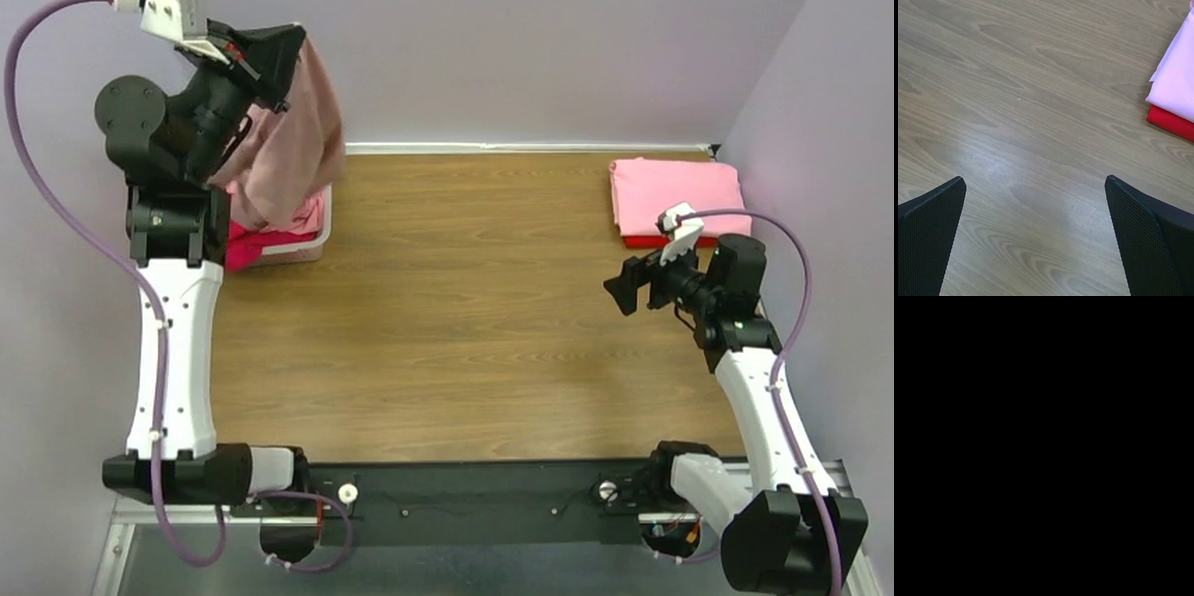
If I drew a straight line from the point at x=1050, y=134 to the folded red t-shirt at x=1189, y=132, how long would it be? 0.187 m.
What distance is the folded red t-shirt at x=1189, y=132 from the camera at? 0.322 m.
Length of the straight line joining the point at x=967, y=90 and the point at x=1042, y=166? 0.166 m.
